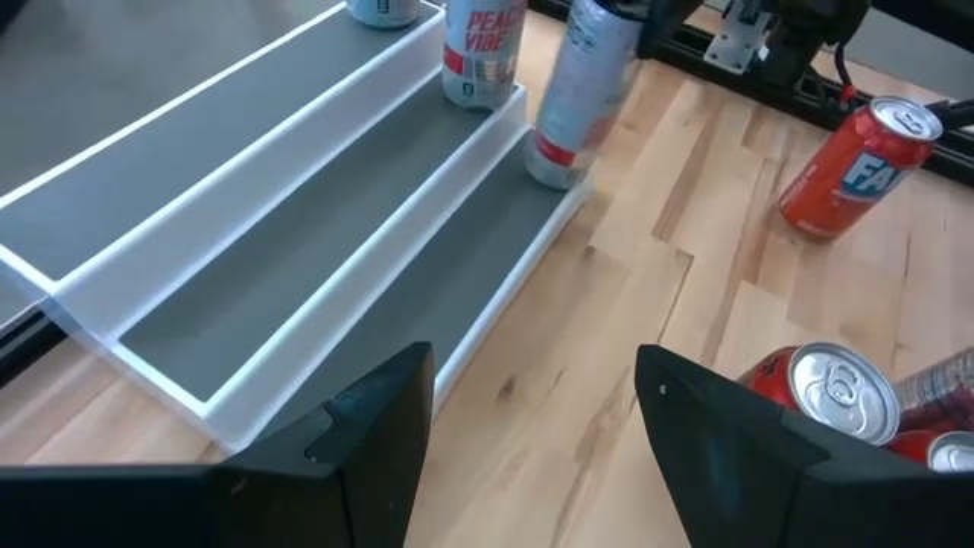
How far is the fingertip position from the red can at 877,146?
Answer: 42 cm
